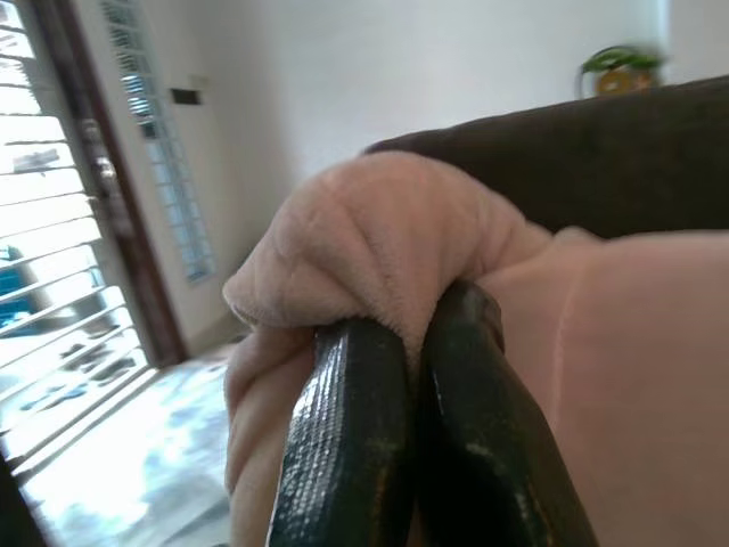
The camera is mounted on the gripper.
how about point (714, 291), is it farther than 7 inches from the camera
no

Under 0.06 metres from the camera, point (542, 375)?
no

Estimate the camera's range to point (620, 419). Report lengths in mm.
It's about 84 millimetres away.

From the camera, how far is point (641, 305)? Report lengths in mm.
I'd estimate 97 millimetres.

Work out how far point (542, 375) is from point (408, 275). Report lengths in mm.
Somewhere around 37 millimetres.

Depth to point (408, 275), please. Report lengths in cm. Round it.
Around 8 centimetres.

